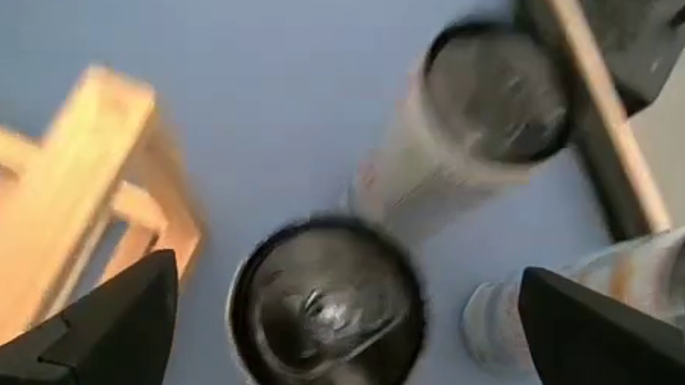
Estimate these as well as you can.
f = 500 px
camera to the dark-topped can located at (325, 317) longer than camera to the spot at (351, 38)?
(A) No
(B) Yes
A

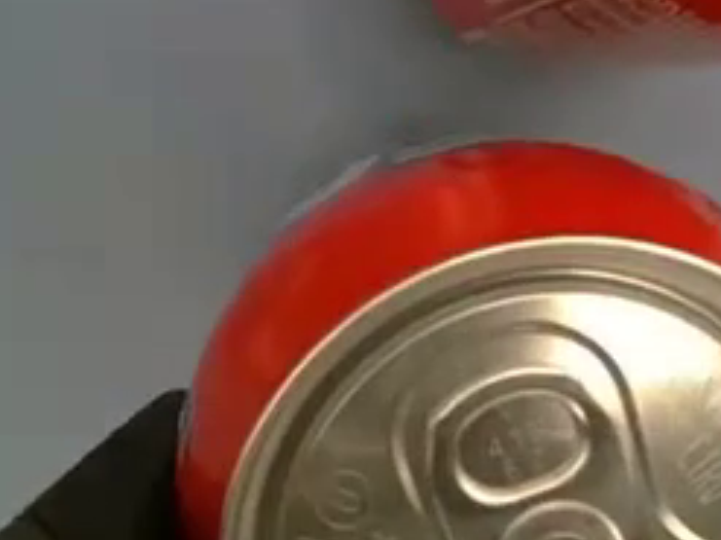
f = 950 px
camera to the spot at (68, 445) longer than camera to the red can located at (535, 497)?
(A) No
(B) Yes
B

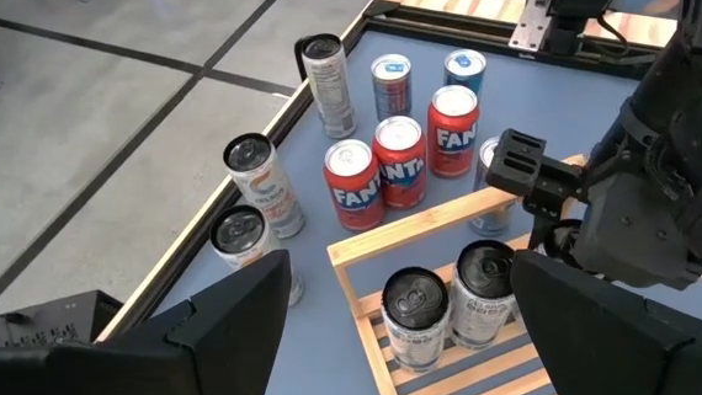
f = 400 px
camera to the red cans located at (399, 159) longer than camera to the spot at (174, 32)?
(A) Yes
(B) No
B

